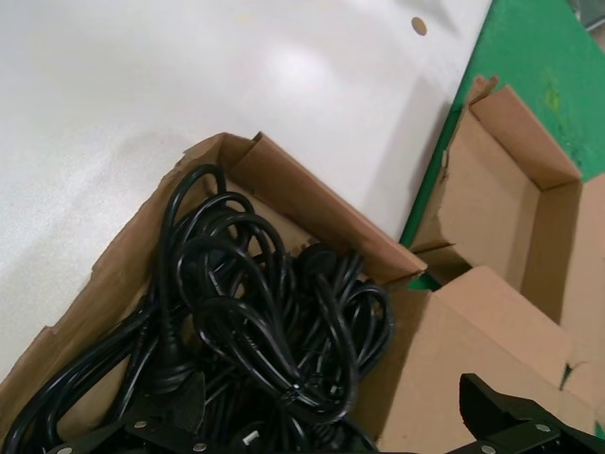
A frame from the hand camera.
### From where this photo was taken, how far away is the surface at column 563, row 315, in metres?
0.399 metres

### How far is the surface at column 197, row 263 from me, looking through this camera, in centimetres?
22.1 centimetres

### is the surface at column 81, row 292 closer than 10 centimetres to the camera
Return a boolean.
False

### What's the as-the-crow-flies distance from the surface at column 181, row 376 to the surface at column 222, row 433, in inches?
2.4 inches

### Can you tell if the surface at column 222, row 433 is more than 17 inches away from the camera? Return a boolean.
False

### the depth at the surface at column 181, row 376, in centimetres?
20.3 centimetres

